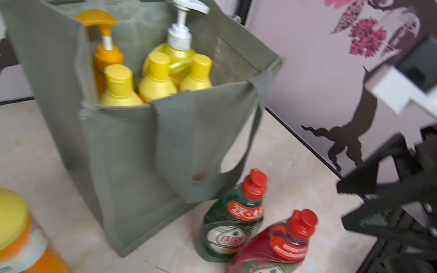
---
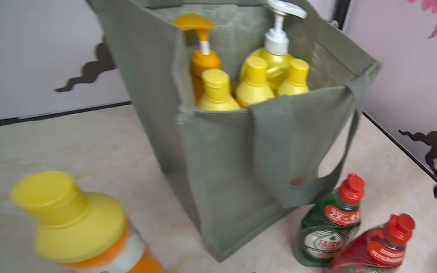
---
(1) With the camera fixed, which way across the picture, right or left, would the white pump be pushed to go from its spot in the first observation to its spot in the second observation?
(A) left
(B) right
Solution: B
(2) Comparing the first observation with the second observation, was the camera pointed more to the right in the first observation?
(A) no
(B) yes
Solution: B
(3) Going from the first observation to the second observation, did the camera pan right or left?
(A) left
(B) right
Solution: A
